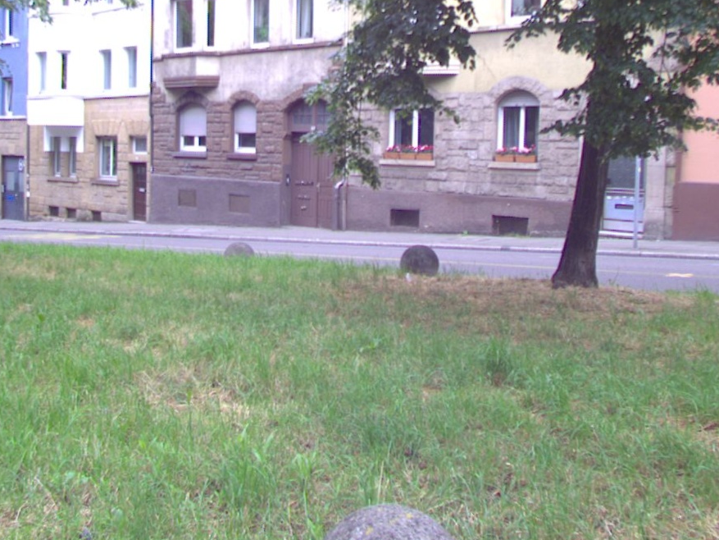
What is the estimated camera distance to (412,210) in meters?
21.4

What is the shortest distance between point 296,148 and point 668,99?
18359mm

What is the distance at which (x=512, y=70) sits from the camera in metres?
19.4

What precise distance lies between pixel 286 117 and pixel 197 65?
386cm

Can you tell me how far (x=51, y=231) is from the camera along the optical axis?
28.4m

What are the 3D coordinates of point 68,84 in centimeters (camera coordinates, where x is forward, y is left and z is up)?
(3045, 1129, 694)

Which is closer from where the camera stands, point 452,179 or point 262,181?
point 452,179

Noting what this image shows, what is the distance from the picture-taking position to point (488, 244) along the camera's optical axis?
18.0 meters

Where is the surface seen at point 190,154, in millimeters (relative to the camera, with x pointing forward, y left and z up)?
(27112, 5731, 3777)

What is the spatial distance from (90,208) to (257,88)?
9951 mm

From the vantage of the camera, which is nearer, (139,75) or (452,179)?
(452,179)

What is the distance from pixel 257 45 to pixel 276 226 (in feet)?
18.6

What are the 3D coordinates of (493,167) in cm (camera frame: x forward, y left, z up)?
(1992, -320, 241)

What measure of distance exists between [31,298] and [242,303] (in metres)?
2.52

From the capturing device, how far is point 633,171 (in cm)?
1825

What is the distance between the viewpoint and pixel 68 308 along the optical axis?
7561 mm

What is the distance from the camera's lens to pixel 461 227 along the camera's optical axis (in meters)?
20.6

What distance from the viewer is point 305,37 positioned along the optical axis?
23982mm

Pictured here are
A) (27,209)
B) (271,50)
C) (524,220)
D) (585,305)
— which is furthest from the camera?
(27,209)

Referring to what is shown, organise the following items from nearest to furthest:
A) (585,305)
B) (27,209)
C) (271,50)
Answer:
(585,305), (271,50), (27,209)

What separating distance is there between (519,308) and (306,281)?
2.65m

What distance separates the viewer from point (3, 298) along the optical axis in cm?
826

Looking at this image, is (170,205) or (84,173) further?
(84,173)
